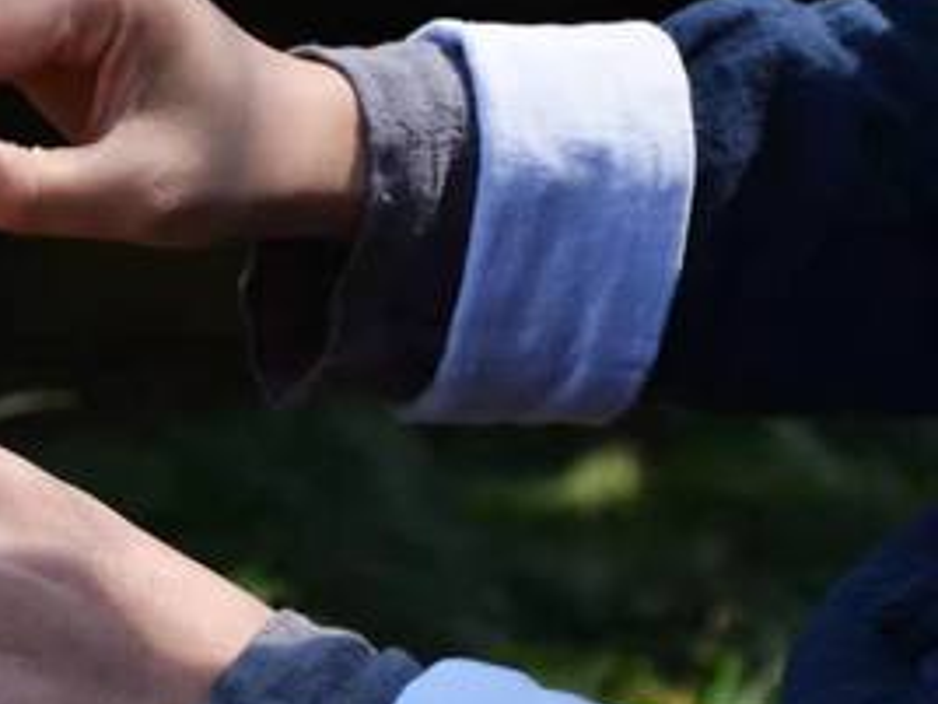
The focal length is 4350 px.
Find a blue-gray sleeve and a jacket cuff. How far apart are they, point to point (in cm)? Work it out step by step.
Blue-gray sleeve: at (390, 253), depth ≈ 128.4 cm
Jacket cuff: at (565, 222), depth ≈ 128.1 cm
Gap in the image plane ≈ 5.2 cm
Depth gap = 128.4 - 128.1 = 0.3 cm
Straight-line distance = √(gap in the image plane² + depth gap²) = √(5.2² + 0.3²) = 5.2 cm
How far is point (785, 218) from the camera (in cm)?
128.3
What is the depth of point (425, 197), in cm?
128.0
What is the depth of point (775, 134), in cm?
128.9
